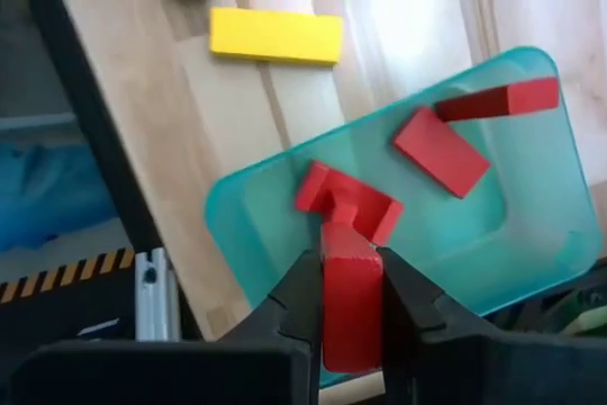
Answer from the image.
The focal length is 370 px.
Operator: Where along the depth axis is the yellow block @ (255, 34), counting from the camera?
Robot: Approx. 21.0 cm
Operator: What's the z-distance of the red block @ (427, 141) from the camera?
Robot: Approx. 22.9 cm
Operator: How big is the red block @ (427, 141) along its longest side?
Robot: Approx. 6.0 cm
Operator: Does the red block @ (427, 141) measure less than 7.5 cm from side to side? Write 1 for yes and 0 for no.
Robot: 1
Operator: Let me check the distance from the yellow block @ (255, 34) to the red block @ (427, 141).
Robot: Approx. 12.2 cm
